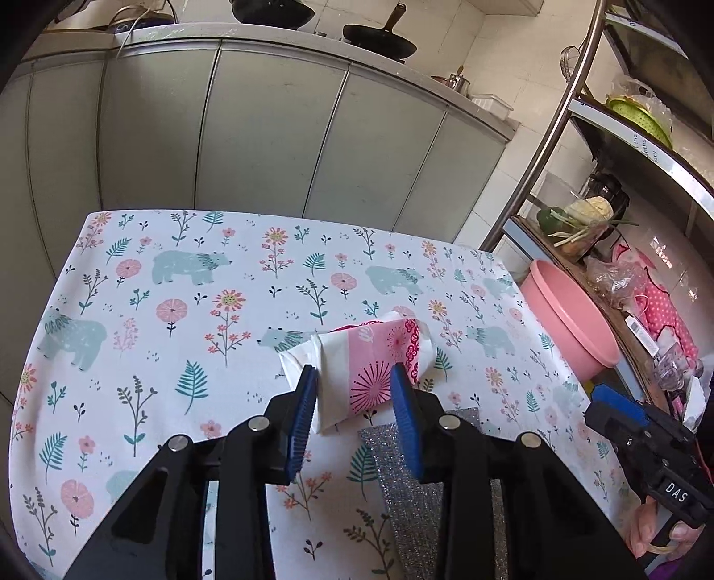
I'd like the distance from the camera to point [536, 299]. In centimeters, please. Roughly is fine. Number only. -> 32
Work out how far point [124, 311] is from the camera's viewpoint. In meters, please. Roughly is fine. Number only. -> 0.14
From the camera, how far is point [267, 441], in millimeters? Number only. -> 72
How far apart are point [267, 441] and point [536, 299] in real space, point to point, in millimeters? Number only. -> 372
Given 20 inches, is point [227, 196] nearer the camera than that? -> no
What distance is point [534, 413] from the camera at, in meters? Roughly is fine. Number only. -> 0.20
